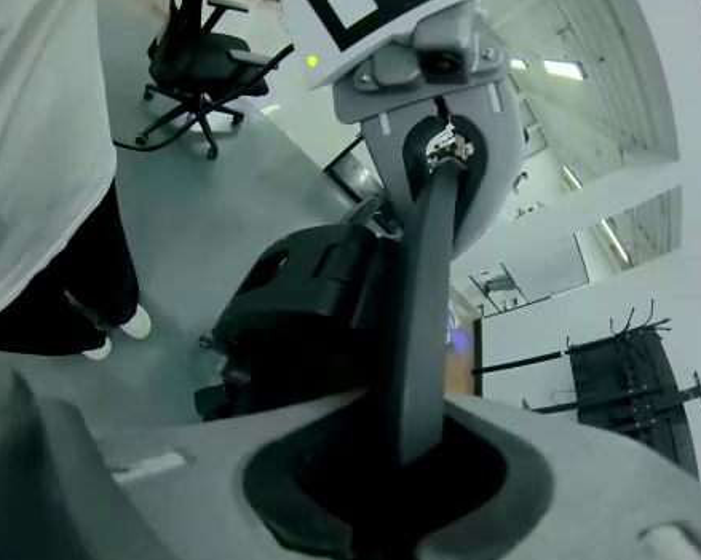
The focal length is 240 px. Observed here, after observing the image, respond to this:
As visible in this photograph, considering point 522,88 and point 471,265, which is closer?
point 471,265

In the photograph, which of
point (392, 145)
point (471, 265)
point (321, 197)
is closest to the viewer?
point (392, 145)

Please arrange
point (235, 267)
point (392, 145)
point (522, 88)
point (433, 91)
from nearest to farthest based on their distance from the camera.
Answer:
point (433, 91)
point (392, 145)
point (235, 267)
point (522, 88)

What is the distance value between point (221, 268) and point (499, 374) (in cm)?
214.7

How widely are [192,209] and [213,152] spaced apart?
0.343m

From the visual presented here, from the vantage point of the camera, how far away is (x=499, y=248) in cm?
172.6

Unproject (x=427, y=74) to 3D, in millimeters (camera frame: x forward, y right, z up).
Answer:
(91, 33, 102)

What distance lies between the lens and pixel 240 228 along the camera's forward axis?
1203 mm

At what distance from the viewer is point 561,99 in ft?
7.627

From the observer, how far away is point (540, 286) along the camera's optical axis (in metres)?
2.339

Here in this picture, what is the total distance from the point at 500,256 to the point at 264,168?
1.858 metres

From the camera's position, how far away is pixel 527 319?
1.962 metres

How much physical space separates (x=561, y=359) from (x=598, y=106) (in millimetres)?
3036

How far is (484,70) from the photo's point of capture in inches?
3.05

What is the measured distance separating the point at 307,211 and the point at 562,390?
2.166 metres

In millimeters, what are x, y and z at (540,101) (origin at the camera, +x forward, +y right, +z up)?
(3227, 3776, 3795)

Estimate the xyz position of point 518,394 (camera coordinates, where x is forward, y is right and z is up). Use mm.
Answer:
(1507, 1265, -945)

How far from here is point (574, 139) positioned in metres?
2.748

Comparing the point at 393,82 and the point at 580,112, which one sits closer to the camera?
the point at 393,82

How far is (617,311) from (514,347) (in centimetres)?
98.8

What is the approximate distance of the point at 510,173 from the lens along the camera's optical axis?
99 mm

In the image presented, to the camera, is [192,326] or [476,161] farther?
[192,326]

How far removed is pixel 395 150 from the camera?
0.127 metres
